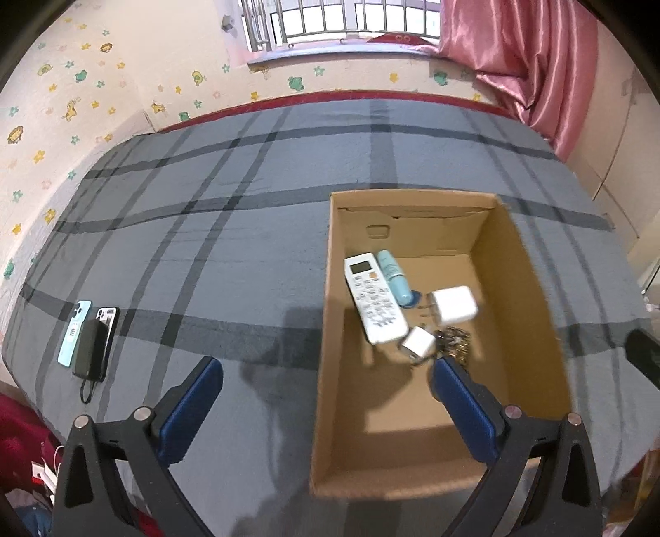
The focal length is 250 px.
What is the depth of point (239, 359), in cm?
30.1
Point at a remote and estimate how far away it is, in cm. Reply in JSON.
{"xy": [383, 321], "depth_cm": 28.3}
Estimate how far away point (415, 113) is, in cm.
62.5
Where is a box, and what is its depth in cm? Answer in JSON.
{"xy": [386, 440], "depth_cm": 23.2}
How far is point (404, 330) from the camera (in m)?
0.275
